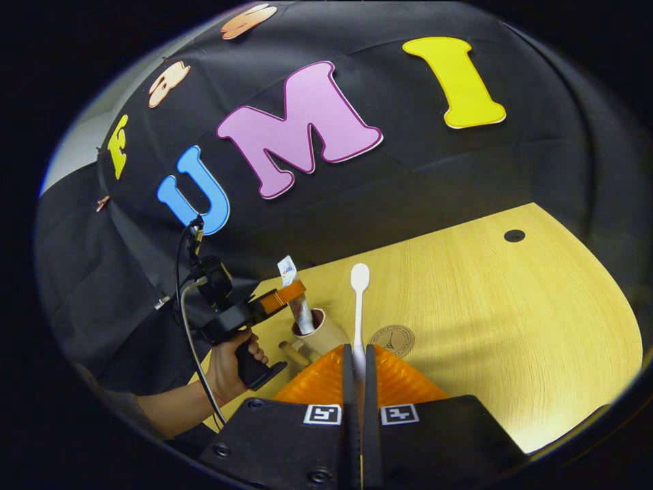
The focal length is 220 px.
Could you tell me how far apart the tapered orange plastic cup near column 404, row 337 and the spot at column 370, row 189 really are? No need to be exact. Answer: Not in view.
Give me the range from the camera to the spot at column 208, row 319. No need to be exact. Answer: 99 cm.
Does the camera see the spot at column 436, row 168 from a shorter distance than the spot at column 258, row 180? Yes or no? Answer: Yes.
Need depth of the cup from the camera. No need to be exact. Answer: 35 cm.
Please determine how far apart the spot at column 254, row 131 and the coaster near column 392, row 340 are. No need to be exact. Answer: 61 cm.
